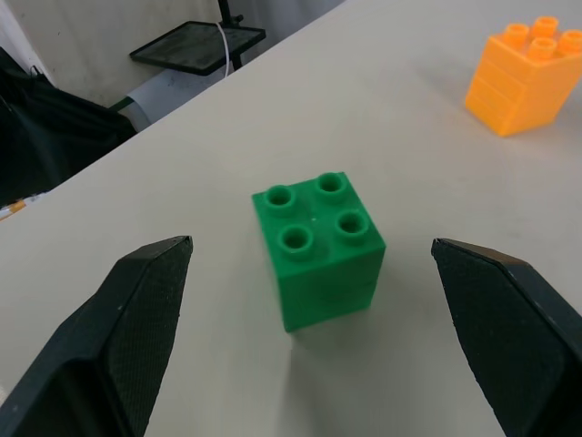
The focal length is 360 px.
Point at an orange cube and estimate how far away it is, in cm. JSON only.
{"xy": [528, 72], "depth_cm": 16.7}
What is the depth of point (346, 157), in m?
0.185
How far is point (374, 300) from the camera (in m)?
0.130
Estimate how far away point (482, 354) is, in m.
0.076
